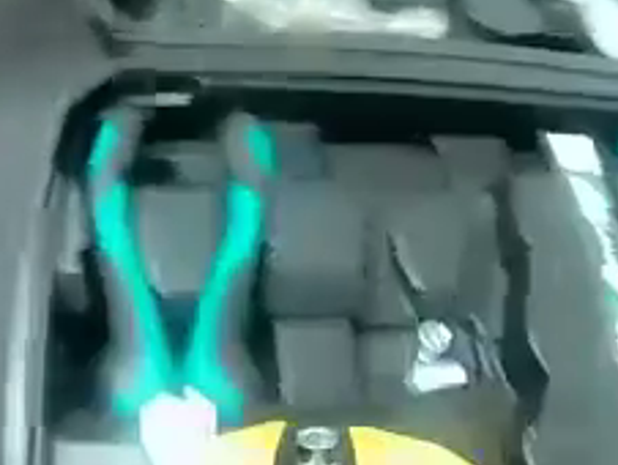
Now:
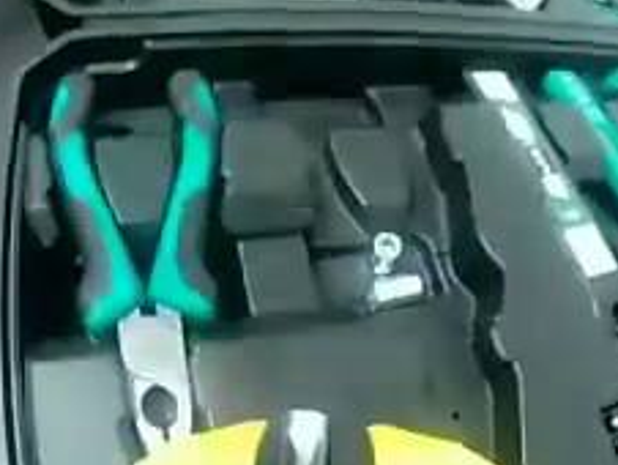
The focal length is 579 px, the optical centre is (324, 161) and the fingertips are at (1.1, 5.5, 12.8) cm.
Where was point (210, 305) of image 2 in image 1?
[242, 395]
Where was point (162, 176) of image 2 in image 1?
[206, 242]
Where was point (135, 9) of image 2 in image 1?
[193, 37]
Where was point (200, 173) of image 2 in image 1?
[246, 244]
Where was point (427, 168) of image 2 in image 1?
[492, 240]
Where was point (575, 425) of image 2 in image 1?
out of view
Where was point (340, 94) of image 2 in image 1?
[411, 139]
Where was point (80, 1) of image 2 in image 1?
[135, 13]
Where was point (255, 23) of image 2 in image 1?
[323, 64]
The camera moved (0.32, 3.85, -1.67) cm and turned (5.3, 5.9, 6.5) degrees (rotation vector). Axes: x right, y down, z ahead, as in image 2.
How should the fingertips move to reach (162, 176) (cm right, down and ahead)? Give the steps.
Same point in image 1: (206, 242)
Lens distortion: small
Without the rotation = (206, 242) rotated by (-5.3, -5.9, -6.5) degrees = (153, 317)
Shift in y = 317 − 176 = 141 px
Pixels from centre = 317 − 161 = 156 px
Depth = (focal length × move down − pixels from centre × move ahead) ÷ shift = (579 × 3.85 − 156 × (-1.67)) ÷ 141 = (2229.15 − (-260.52)) ÷ 141 = 2489.67 ÷ 141 = 17.7 cm
Right of the camera ≈ -5.1 cm
Down from the camera ≈ 0.5 cm
Offset = (right, down, depth) − fingertips = (-5.1, 0.5, 17.7) − (1.1, 5.5, 12.8) = (-6.2, -5.0, 4.9) cm
Between the fingers? no
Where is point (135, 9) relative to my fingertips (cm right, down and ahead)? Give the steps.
Same point in image 1: (193, 37)
Lens distortion: large, but it has little effect on this depth
Without the rotation = (193, 37) rotated by (-5.3, -5.9, -6.5) degrees = (121, 108)
Shift in y = 108 − 9 = 99 px
Pixels from centre = 108 − 161 = -53 px
Depth = (focal length × move down − pixels from centre × move ahead) ÷ shift = (579 × 3.85 − (-53) × (-1.67)) ÷ 99 = (2229.15 − 88.51) ÷ 99 = 2140.64 ÷ 99 = 21.6 cm
Right of the camera ≈ -7.5 cm
Down from the camera ≈ -6.0 cm
Offset = (right, down, depth) − fingertips = (-7.5, -6.0, 21.6) − (1.1, 5.5, 12.8) = (-8.6, -11.5, 8.8) cm
Between the fingers? no
